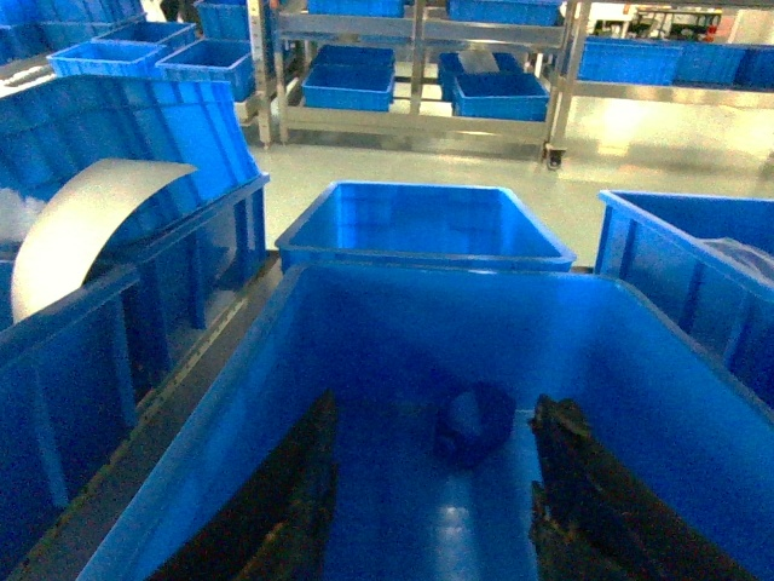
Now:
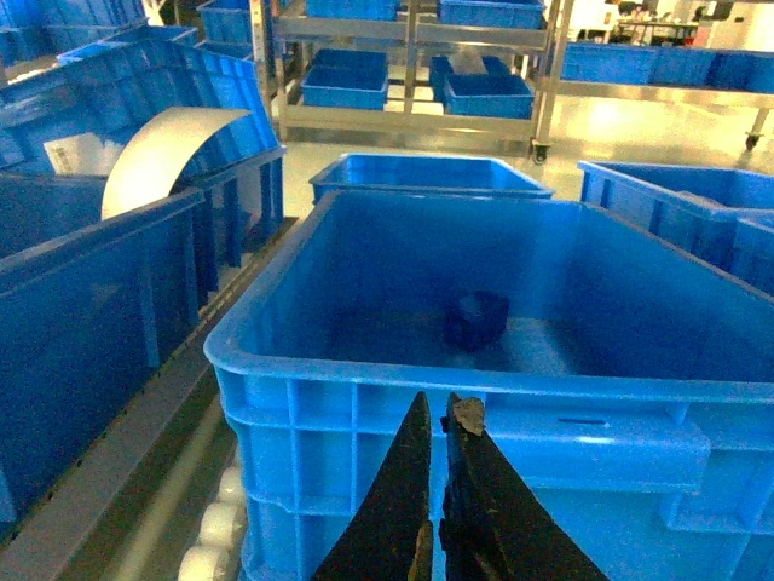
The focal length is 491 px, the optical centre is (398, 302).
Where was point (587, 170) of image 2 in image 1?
[609, 203]
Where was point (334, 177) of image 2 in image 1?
[314, 222]
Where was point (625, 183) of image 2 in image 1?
[658, 230]
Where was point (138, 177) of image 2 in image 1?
[49, 258]
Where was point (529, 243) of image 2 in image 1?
[541, 326]
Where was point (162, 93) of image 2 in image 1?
[93, 140]
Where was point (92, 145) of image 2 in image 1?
[8, 203]
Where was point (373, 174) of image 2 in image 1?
[365, 207]
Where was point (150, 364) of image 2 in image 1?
[56, 504]
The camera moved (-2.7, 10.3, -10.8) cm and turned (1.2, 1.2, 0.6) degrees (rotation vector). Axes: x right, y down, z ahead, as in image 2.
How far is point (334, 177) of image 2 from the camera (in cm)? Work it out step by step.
Match in image 1: (314, 222)
Lens distortion: small
With the camera's turn undone = (314, 222) rotated by (-1.2, -1.2, -0.6) degrees = (303, 233)
Shift in y = 233 - 177 = 56 px
Pixels from centre = 233 - 302 = -69 px
Depth = (focal length * move down - pixels from centre * move ahead) / shift = (491 * 10.3 - (-69) * (-10.8)) / 56 = (5057.3 - 745.2) / 56 = 4312.1 / 56 = 77.0 cm
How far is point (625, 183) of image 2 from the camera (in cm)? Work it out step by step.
Match in image 1: (658, 230)
Lens distortion: small
With the camera's turn undone = (658, 230) rotated by (-1.2, -1.2, -0.6) degrees = (644, 239)
Shift in y = 239 - 183 = 56 px
Pixels from centre = 239 - 302 = -63 px
Depth = (focal length * move down - pixels from centre * move ahead) / shift = (491 * 10.3 - (-63) * (-10.8)) / 56 = (5057.3 - 680.4) / 56 = 4376.9 / 56 = 78.2 cm
